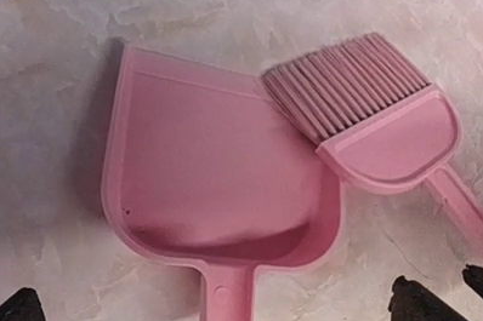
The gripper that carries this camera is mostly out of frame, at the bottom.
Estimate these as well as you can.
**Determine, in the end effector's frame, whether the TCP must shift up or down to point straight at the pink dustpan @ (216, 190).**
down

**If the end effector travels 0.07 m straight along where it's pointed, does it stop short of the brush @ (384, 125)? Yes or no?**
yes

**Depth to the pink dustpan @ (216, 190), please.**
0.250 m

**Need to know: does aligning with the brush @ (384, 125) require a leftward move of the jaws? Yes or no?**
no

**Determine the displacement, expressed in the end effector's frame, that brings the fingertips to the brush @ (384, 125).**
right by 0.107 m, down by 0.040 m, forward by 0.161 m

